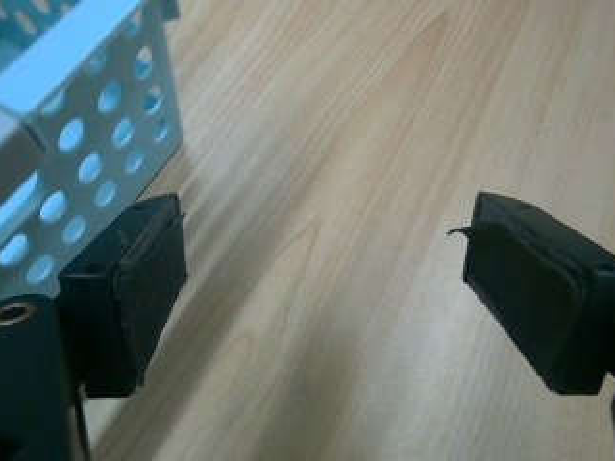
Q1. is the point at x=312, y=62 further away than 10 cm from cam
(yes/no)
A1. Yes

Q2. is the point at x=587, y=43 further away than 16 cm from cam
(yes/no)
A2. Yes

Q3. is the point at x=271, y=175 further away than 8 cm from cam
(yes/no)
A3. Yes

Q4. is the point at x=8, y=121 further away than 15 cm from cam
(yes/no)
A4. No

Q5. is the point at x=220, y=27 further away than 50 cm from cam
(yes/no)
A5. No

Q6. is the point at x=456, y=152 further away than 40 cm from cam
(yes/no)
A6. No

